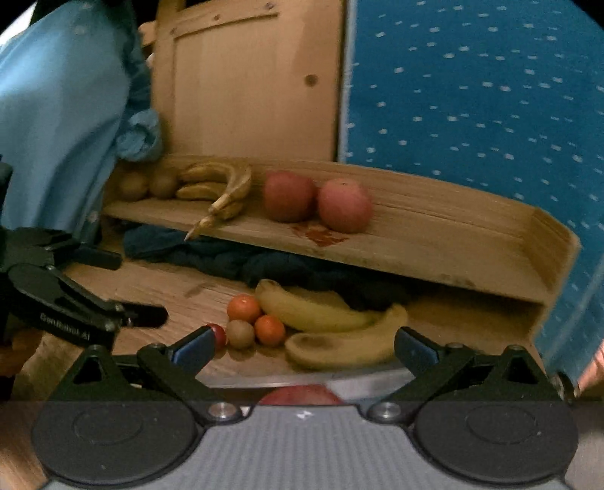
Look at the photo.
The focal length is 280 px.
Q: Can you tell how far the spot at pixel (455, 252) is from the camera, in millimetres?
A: about 288 millimetres
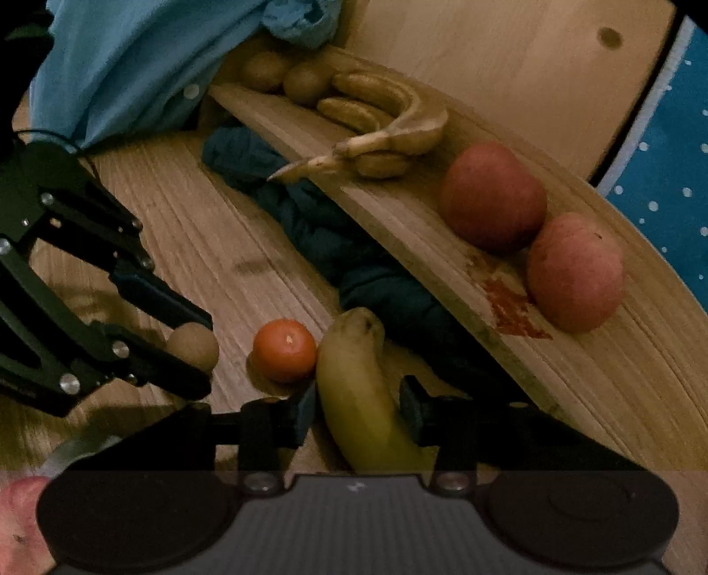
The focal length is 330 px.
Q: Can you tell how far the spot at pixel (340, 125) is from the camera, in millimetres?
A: about 261 millimetres
